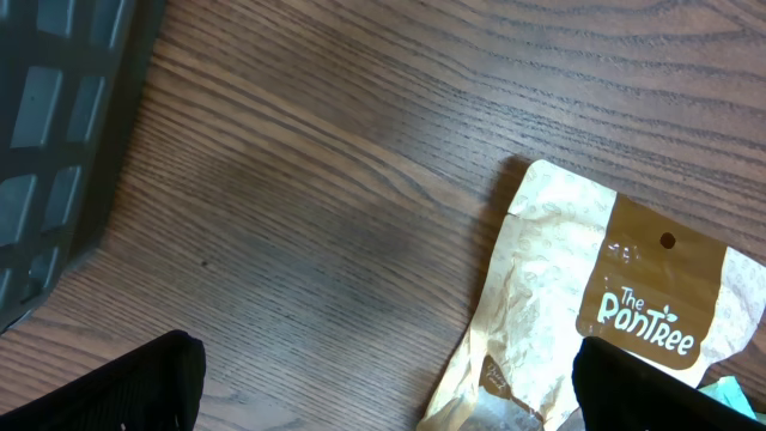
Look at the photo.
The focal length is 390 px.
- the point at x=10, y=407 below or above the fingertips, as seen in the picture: below
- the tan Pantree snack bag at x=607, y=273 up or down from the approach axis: down
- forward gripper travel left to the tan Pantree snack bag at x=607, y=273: 7.4 centimetres
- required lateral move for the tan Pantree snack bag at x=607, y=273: right
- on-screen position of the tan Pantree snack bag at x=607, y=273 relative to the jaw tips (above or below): above
